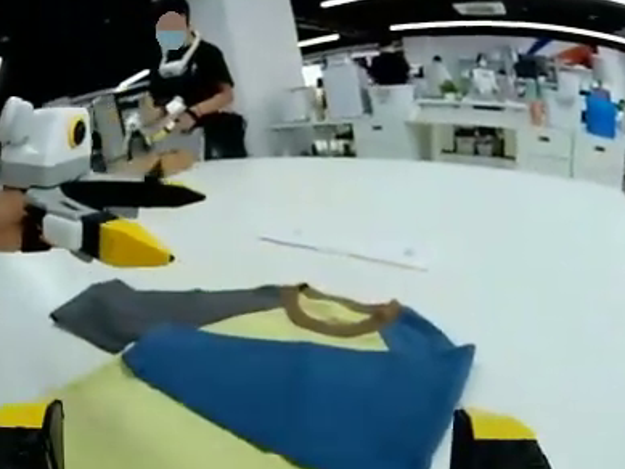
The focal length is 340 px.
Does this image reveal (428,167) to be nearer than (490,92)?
Yes

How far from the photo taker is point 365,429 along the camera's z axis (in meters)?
0.221

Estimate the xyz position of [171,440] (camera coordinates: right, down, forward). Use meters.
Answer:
(-0.108, 0.168, 0.221)

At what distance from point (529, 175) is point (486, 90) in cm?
527.7

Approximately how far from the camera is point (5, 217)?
0.610 ft

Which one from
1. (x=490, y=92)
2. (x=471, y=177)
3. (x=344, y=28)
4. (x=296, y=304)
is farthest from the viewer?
(x=344, y=28)

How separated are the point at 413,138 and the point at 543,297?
2254 mm

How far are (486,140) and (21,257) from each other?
5.083 m

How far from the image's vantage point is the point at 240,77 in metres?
2.632

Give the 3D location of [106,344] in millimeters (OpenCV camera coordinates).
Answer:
(-241, 132, 337)

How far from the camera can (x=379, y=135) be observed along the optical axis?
7.666 feet

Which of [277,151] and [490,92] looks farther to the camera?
[490,92]

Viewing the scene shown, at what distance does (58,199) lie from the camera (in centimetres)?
19.1

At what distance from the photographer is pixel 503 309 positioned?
0.336 meters

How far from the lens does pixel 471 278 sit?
1.311 feet

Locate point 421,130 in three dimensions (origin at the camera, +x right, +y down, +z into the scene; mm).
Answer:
(898, -824, 2561)

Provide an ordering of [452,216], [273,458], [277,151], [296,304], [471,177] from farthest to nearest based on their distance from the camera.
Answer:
[277,151], [471,177], [452,216], [296,304], [273,458]

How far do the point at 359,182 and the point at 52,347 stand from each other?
0.737m

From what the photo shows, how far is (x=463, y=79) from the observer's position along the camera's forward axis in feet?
16.393

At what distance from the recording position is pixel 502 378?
0.250 meters

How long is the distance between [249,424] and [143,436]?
0.306 feet

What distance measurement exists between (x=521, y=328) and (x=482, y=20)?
260.47 inches
